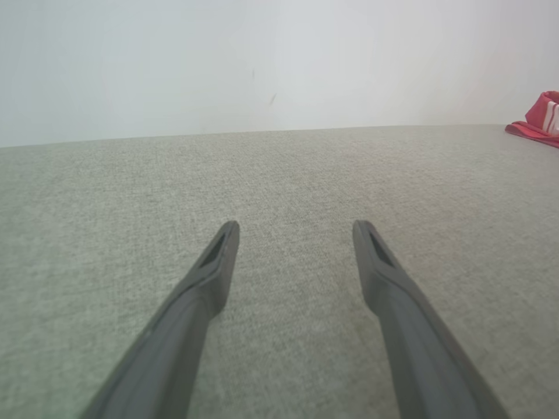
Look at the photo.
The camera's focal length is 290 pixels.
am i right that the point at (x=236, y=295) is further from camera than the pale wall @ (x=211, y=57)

no

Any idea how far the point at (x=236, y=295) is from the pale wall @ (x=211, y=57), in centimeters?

40.1 centimeters

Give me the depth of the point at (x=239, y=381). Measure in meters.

0.077 meters

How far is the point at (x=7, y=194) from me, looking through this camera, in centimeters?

14.8 centimeters

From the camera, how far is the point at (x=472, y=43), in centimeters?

55.3 centimeters

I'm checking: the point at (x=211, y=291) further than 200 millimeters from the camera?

no

